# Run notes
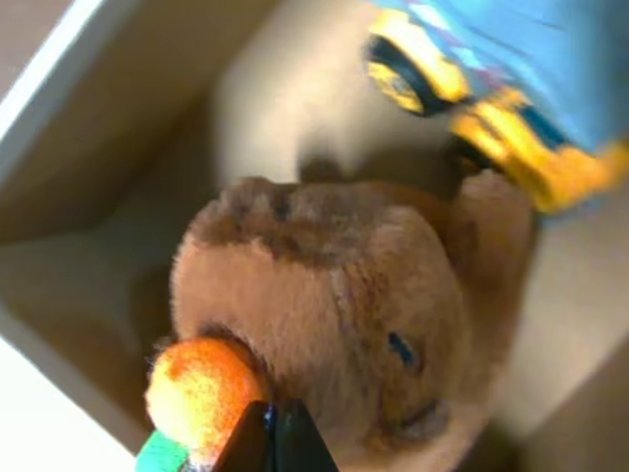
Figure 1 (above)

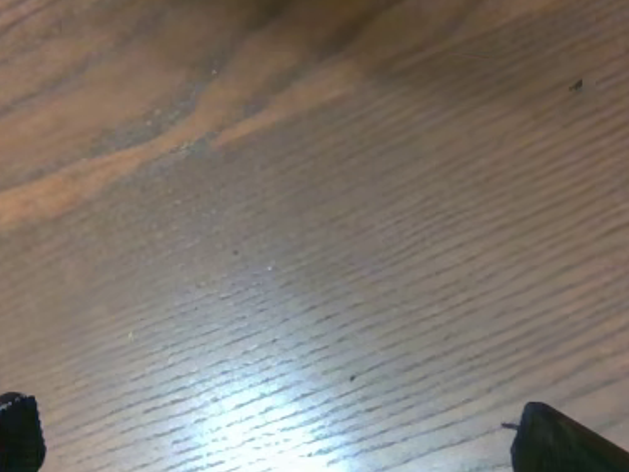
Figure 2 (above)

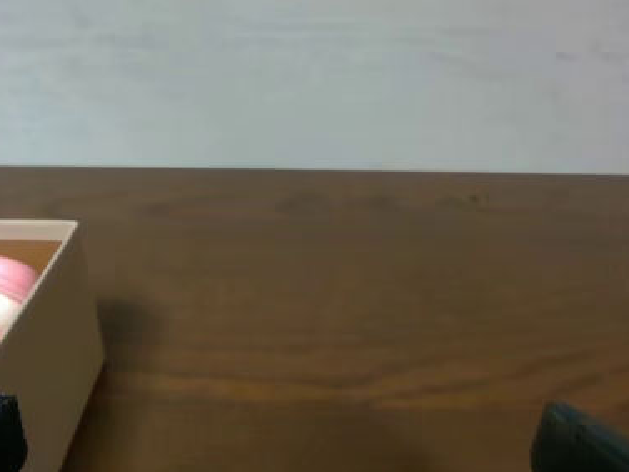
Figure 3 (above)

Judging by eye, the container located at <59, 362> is 26 centimetres from the camera.
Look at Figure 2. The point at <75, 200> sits 22 centimetres from the camera.
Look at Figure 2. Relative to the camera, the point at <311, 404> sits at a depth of 22 centimetres.
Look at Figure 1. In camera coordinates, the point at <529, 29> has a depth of 13 centimetres.
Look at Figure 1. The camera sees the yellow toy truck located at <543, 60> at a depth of 13 centimetres.
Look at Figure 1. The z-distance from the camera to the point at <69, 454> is 22 centimetres.
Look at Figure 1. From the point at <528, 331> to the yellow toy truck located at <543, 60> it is 12 centimetres.
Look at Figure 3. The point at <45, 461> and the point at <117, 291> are 17 centimetres apart.
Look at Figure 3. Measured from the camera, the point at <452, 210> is 54 centimetres away.
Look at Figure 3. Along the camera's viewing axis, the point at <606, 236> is 51 centimetres out.
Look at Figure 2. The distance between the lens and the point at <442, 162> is 21 centimetres.
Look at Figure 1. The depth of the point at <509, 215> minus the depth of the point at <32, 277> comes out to 2 centimetres.
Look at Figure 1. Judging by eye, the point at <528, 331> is 21 centimetres from the camera.
